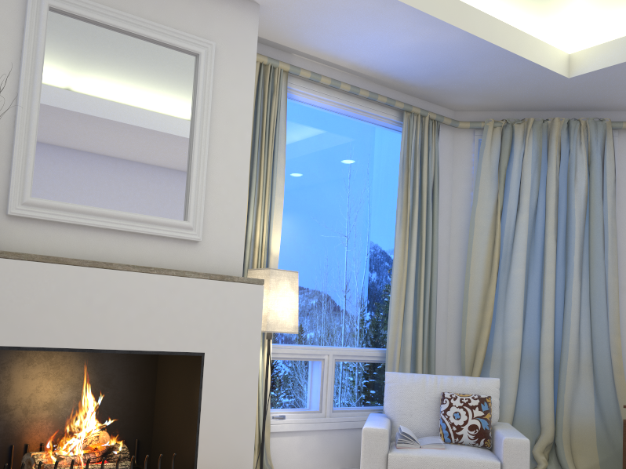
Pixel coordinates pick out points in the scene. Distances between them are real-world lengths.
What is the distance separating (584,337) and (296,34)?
2.63m

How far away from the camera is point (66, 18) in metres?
2.89

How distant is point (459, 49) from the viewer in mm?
3902

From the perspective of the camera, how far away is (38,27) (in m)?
2.80

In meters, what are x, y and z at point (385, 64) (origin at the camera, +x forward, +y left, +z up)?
(4.17, -0.43, 1.00)

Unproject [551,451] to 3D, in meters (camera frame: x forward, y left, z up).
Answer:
(4.38, -1.52, -1.38)

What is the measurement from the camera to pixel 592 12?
4102 millimetres

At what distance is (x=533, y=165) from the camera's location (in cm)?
467

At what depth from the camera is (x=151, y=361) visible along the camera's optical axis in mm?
3370

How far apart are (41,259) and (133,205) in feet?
1.60

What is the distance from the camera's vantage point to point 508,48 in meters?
3.89

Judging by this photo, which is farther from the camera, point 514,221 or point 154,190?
point 514,221

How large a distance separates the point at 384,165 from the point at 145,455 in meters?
2.36

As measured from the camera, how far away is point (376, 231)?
449 cm

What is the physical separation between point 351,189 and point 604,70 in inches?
63.7

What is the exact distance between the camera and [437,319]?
466 centimetres

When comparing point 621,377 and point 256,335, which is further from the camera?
point 621,377

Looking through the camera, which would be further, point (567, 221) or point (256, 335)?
point (567, 221)

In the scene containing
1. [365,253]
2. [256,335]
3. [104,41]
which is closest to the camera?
[104,41]

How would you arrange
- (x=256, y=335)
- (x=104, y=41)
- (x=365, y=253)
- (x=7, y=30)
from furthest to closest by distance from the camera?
(x=365, y=253), (x=256, y=335), (x=104, y=41), (x=7, y=30)

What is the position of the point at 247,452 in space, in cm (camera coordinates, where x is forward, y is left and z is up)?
(313, 30, -100)

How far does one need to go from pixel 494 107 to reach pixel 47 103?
3.07 metres

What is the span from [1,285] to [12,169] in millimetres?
457
